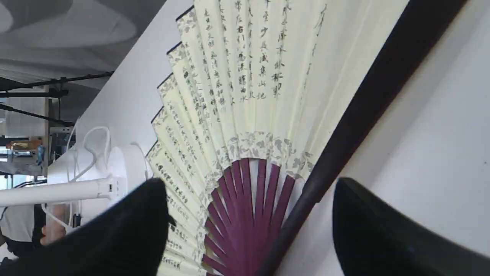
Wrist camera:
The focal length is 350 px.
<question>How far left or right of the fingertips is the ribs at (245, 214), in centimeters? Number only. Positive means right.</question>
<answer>-0.2</answer>
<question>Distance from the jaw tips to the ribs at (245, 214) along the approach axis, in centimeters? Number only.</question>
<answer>14.0</answer>
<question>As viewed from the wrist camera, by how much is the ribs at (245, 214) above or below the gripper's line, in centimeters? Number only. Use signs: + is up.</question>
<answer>-10.1</answer>
